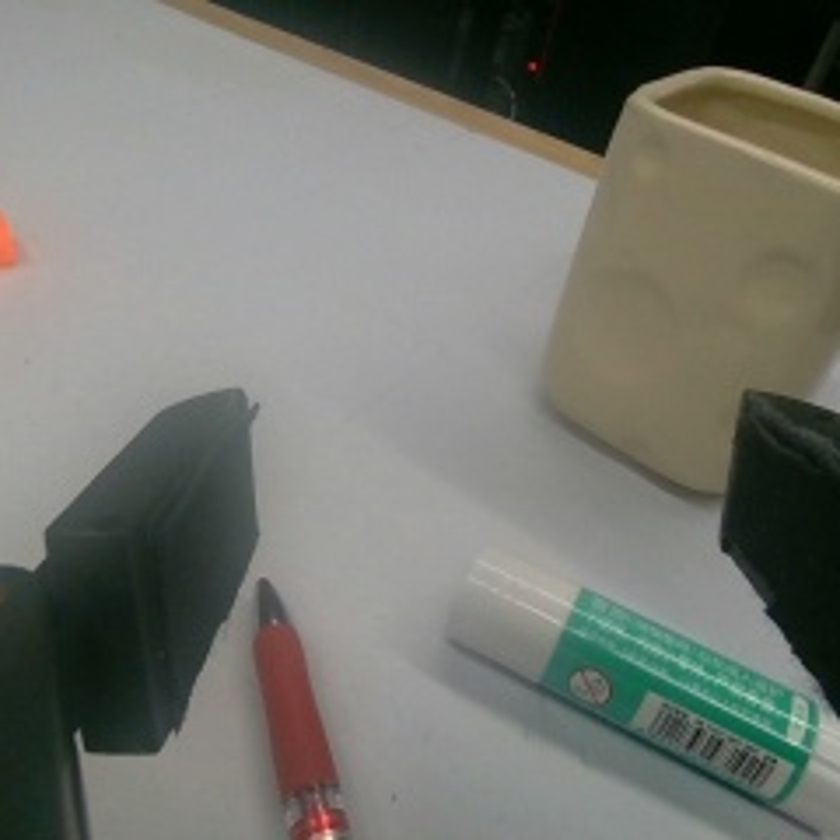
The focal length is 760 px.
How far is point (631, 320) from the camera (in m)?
0.23
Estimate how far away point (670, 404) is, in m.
0.24
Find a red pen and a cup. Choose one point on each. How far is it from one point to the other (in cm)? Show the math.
Red pen: pixel (299, 736), depth ≈ 15.7 cm
Cup: pixel (768, 187), depth ≈ 18.9 cm
Difference across the image ≈ 16.7 cm
Depth difference = 18.9 - 15.7 = 3.2 cm
Distance = √(difference across the image² + depth difference²) = √(16.7² + 3.2²) = 17.0 cm
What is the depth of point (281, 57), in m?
0.52
